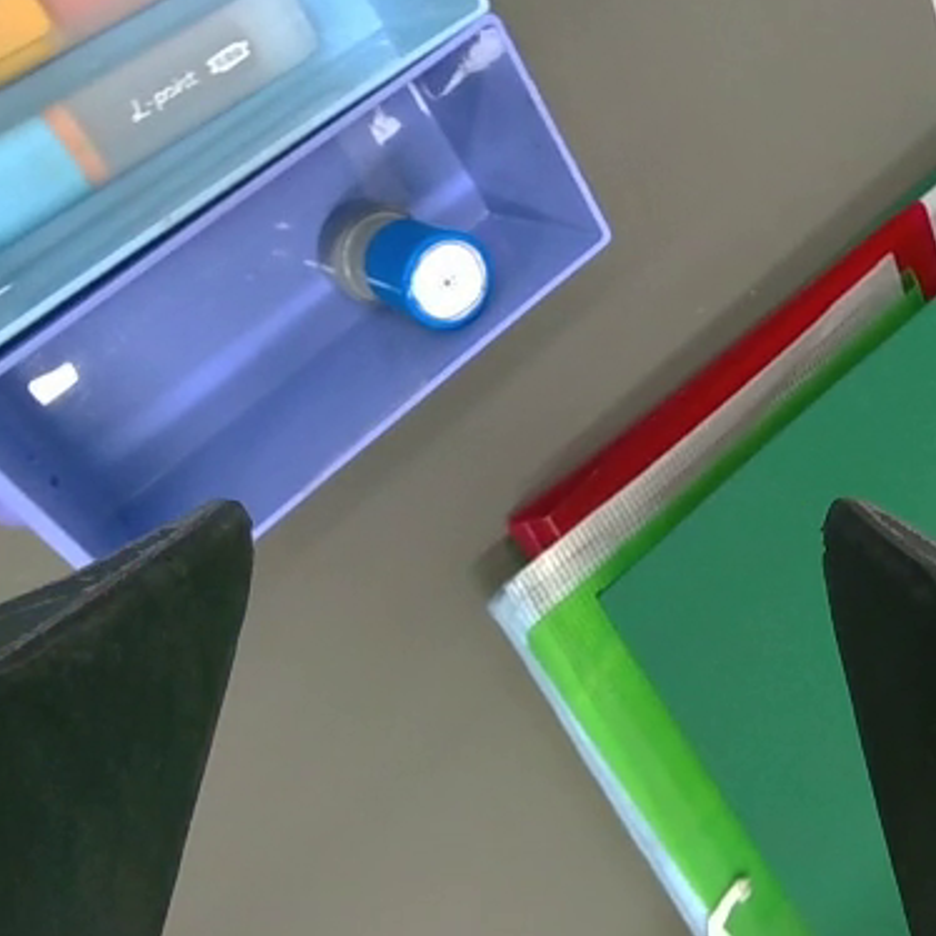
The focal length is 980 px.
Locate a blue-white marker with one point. (113, 131)
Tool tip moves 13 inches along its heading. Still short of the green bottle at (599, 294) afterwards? Not found.
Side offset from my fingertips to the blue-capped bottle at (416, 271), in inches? 1.4 to the left
